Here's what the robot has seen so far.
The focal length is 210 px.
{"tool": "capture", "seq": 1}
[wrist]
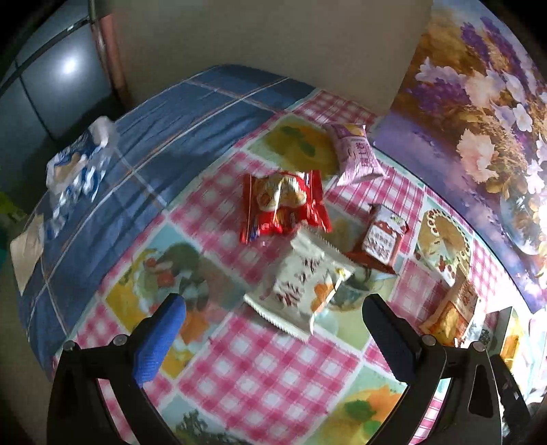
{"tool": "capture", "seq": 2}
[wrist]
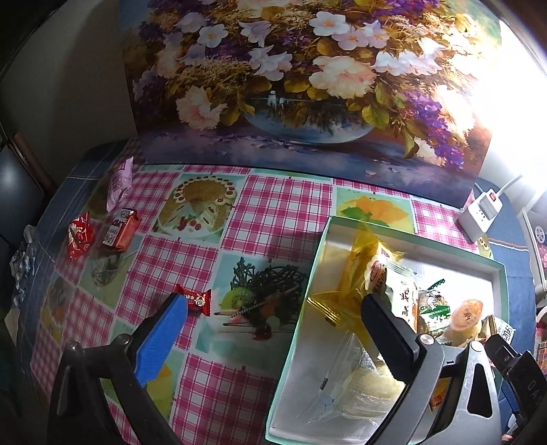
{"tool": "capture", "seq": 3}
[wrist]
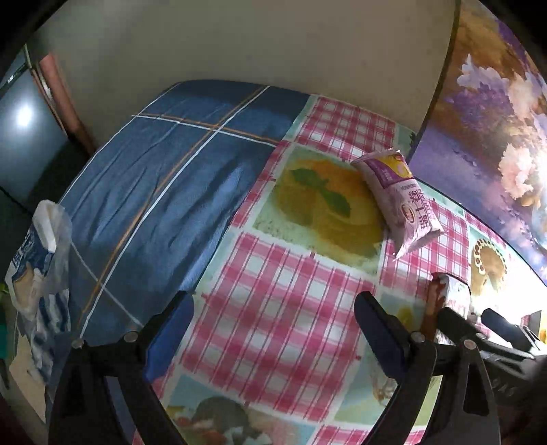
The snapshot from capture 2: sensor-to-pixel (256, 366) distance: 0.17 m
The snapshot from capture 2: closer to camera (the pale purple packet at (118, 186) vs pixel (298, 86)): Pixel (298, 86)
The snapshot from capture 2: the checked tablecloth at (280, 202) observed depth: 0.27 m
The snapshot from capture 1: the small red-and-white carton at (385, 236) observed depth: 0.19 m
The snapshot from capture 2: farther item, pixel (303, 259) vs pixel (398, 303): Pixel (303, 259)
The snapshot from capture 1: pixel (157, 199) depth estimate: 0.22 m
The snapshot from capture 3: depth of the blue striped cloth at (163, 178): 0.21 m
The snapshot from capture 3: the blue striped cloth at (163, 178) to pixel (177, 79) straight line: 0.32 m
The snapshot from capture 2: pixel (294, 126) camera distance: 0.25 m
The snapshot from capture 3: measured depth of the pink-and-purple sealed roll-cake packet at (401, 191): 0.15 m
